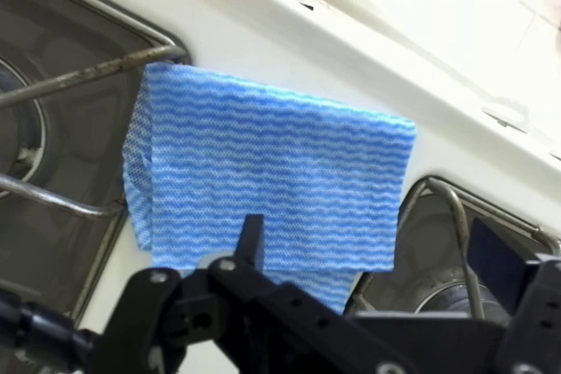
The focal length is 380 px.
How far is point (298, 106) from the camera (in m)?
0.237
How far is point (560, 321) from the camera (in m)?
0.085
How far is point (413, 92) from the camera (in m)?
0.253
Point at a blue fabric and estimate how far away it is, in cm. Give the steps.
Position in the image: (276, 171)
Opposite edges: (123, 154), (396, 221)
Size in pixels = √((396 − 123)² + (221 − 154)²) = 281 px
True size ≈ 18.6 cm
Depth = focal length × true size / size in pixels = 380 × 18.6 / 281 = 25.2 cm
